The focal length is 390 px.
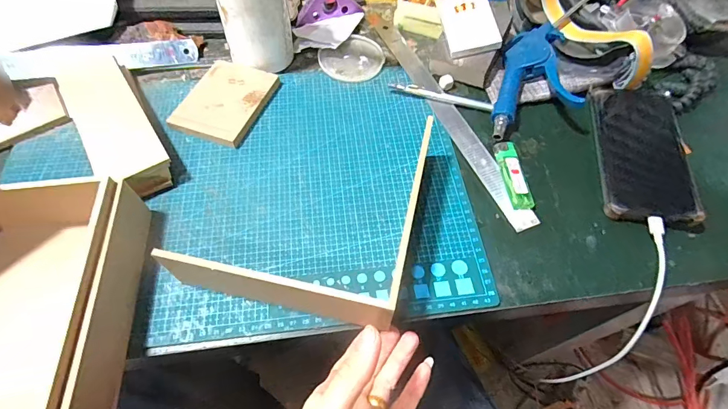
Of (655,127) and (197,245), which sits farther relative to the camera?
(655,127)

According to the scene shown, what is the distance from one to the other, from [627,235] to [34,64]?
0.625 m

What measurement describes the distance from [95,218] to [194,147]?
132mm

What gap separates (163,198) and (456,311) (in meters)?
0.284

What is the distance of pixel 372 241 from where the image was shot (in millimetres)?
347

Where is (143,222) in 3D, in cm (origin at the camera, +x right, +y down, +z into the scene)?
(-19.3, 1.6, 34.0)

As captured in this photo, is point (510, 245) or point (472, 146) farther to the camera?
point (472, 146)

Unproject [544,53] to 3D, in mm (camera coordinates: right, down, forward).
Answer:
(203, -169, 436)

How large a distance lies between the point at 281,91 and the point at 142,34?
0.591 ft

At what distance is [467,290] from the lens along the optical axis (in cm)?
32.4

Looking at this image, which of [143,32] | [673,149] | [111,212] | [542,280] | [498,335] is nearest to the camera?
[111,212]

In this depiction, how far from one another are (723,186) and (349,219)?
15.03 inches

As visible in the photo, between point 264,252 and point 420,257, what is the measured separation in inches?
5.39

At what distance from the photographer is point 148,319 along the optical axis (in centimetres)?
30.8

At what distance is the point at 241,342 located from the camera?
0.306 m

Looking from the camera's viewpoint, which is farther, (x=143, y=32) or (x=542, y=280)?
(x=143, y=32)

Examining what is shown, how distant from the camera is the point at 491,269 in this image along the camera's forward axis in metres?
0.336

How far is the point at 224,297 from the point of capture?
31.7 centimetres

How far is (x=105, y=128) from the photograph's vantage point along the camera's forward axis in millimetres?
370

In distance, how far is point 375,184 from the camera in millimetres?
379

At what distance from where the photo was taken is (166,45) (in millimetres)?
457

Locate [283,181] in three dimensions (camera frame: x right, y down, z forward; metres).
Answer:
(-0.079, -0.023, 0.379)

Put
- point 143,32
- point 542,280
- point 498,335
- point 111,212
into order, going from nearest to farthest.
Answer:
point 111,212, point 542,280, point 143,32, point 498,335
